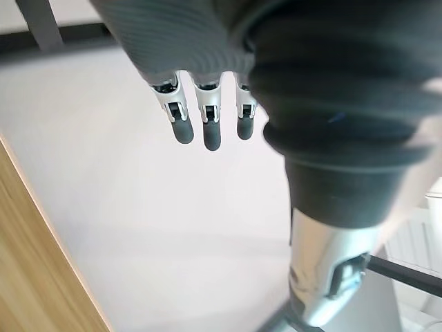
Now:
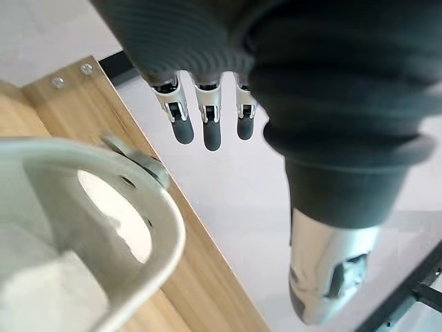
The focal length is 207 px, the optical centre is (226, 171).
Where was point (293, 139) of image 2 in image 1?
on the gripper
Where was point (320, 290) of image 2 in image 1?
on the gripper
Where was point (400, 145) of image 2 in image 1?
on the gripper
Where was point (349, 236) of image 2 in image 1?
on the gripper
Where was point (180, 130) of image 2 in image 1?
on the gripper
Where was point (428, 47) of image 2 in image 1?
on the gripper
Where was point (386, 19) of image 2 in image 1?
on the gripper
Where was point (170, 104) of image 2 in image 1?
on the gripper
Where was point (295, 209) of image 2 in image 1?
on the gripper
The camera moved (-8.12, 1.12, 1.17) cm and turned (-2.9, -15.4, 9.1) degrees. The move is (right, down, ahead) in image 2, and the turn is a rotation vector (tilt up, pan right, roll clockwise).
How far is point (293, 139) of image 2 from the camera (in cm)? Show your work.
Match in image 1: it moves with the camera, so can't triangulate
Estimated depth: about 5.6 cm
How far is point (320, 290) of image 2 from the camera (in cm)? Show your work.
Match in image 1: it moves with the camera, so can't triangulate
Estimated depth: about 7.5 cm
